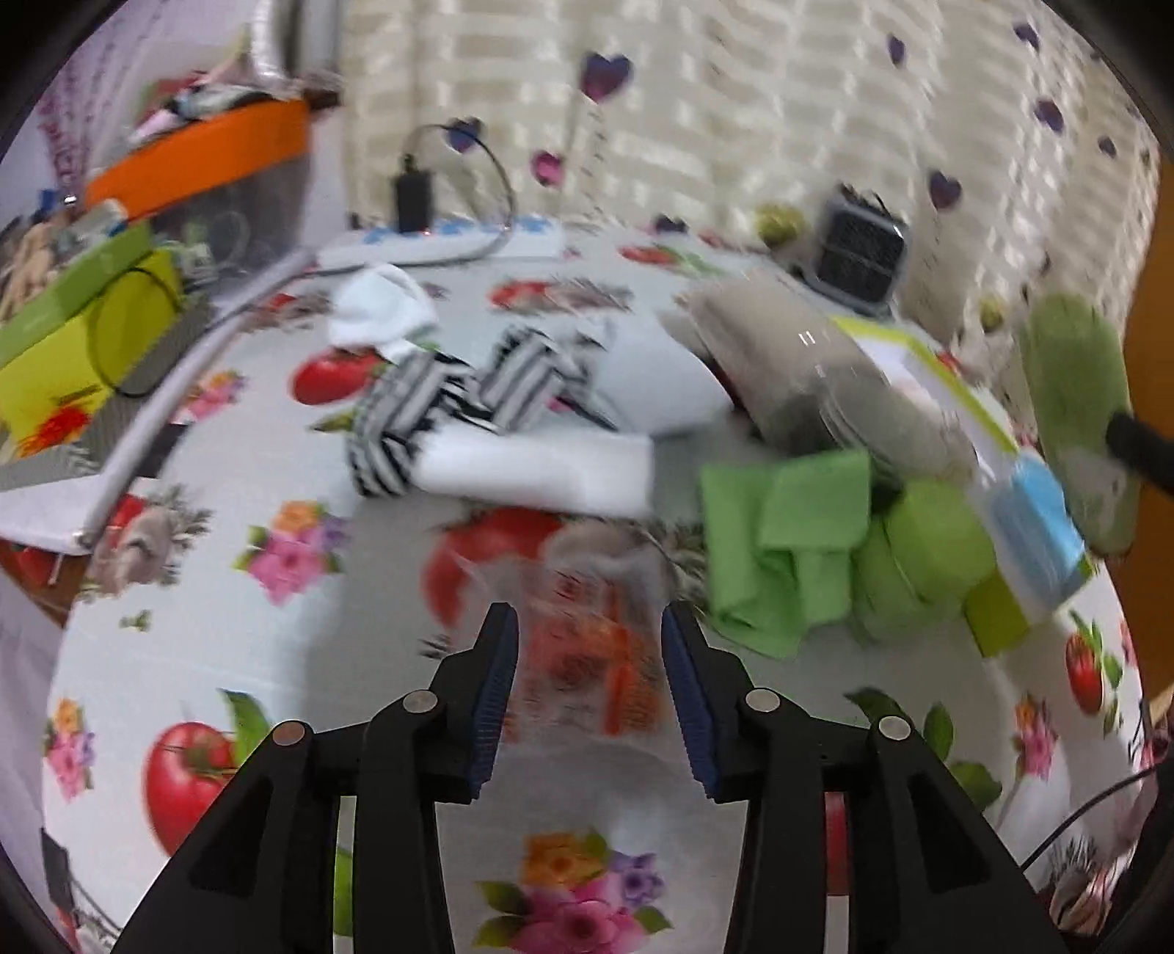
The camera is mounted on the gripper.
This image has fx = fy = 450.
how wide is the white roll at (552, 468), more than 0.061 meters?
No
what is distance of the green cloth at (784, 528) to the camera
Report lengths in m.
It's about 0.164 meters away.
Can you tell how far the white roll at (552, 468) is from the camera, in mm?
That's 188 millimeters.
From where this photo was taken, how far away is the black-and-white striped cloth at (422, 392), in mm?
It's about 185 millimeters away.
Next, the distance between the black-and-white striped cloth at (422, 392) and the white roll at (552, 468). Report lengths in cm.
Around 6.7 centimeters, point to point.
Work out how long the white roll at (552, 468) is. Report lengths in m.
around 0.099 meters
